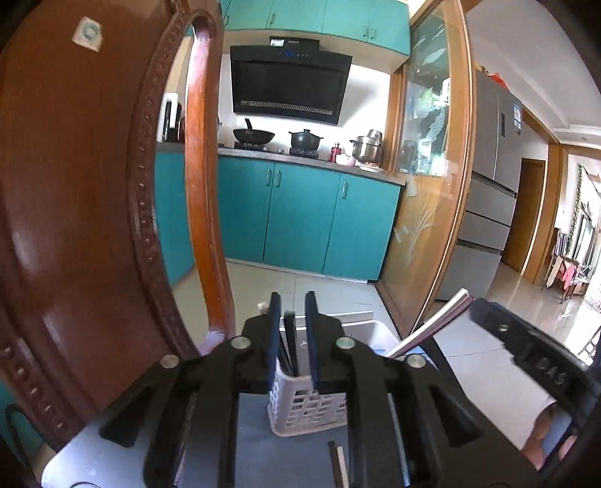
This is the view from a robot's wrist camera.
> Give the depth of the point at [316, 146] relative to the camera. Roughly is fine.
approximately 160 centimeters
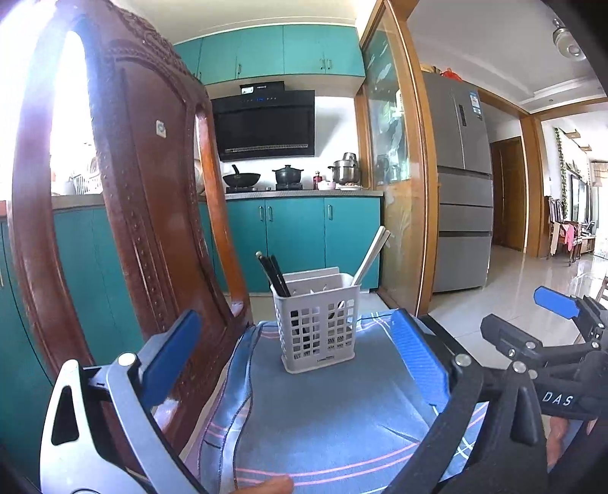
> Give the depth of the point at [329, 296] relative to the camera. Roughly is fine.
approximately 36 centimeters
